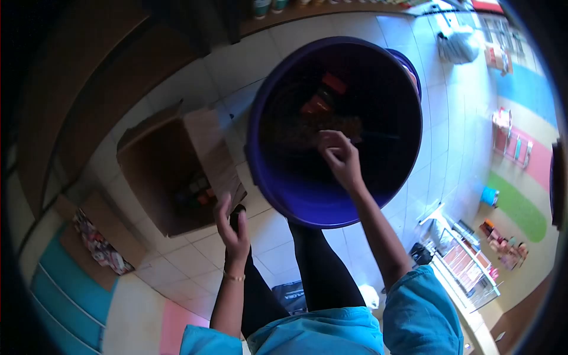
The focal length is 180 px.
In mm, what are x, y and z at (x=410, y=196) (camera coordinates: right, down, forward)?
(983, 101, 1188)

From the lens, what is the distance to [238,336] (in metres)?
0.282

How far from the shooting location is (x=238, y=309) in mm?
309

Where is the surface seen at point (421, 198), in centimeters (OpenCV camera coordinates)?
(119.9, 13.3, 127.4)

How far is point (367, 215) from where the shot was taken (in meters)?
0.317

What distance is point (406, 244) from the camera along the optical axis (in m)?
1.597

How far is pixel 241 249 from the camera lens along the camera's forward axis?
13.24 inches

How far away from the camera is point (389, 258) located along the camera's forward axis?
11.04 inches

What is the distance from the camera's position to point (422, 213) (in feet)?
4.618

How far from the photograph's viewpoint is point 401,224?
137.5 centimetres

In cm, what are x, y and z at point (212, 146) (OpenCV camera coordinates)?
(-20.9, -10.9, 48.9)

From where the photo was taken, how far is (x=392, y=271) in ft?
0.891

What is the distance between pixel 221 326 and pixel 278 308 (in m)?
0.280
